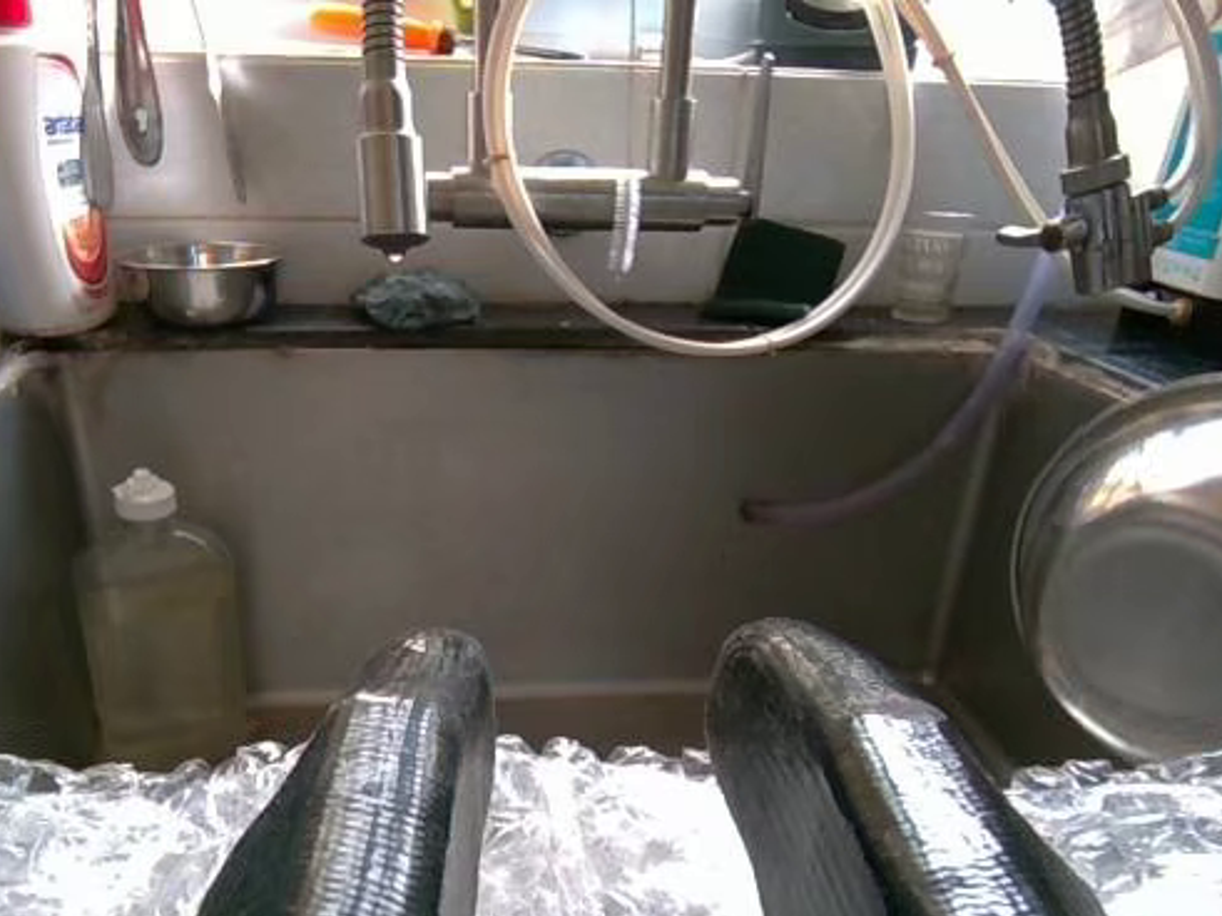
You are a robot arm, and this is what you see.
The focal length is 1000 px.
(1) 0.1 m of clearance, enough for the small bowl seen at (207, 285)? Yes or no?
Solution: Yes.
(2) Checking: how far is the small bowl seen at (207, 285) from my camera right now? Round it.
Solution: 51 cm.
